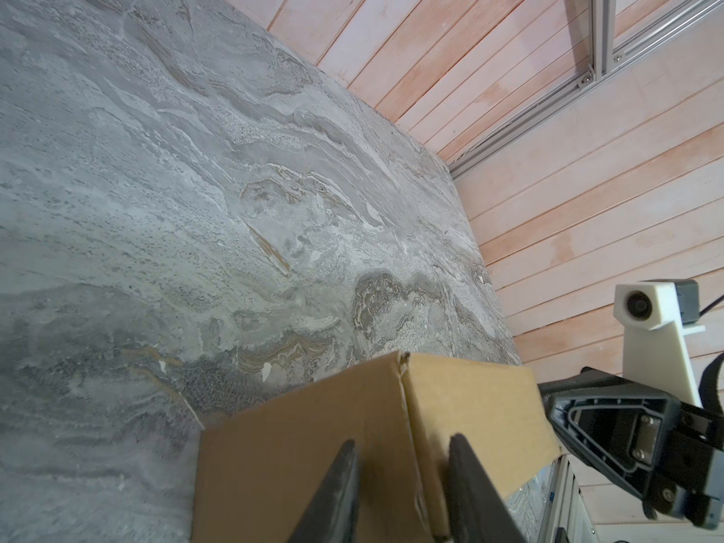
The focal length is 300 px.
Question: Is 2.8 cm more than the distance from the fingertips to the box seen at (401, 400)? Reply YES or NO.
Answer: YES

